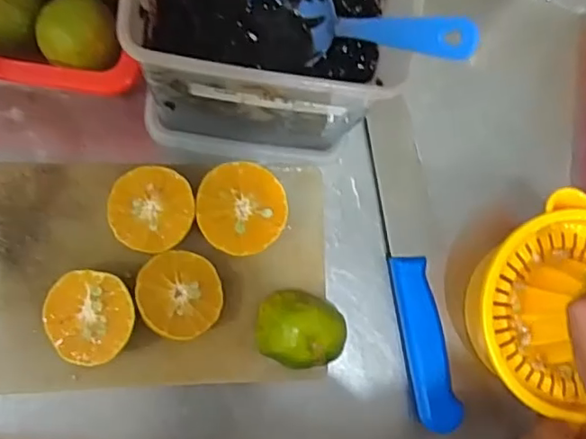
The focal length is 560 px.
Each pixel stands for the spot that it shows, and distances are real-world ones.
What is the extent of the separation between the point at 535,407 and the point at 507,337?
0.149ft

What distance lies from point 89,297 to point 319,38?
8.24 inches

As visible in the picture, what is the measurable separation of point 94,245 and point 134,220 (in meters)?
0.041

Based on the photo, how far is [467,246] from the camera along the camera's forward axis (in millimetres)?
421

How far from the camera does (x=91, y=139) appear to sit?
0.390 m

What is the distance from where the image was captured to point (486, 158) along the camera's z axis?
42.9 cm

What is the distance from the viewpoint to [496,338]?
0.369 m

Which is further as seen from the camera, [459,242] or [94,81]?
[459,242]

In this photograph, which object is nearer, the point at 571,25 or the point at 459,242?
the point at 459,242

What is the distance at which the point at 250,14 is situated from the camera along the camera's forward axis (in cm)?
34.0

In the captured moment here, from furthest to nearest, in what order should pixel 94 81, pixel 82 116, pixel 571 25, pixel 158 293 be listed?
1. pixel 571 25
2. pixel 82 116
3. pixel 158 293
4. pixel 94 81

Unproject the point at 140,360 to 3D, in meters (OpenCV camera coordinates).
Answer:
(-0.100, 0.092, 0.365)

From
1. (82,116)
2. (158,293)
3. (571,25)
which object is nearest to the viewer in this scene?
(158,293)

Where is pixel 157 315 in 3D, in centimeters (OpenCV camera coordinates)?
(-8.2, 5.8, 33.9)

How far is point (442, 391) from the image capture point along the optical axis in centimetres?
38.4

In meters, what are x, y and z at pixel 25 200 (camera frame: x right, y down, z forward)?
(-0.174, -0.013, 0.365)

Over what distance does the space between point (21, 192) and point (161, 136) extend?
0.098 m

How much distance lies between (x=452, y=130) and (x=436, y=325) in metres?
0.144

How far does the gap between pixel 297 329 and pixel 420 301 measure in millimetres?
93

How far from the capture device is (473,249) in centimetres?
42.3

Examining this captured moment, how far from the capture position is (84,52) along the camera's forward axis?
0.337 metres

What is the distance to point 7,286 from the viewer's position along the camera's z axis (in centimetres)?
36.0

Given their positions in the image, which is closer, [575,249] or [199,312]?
[199,312]
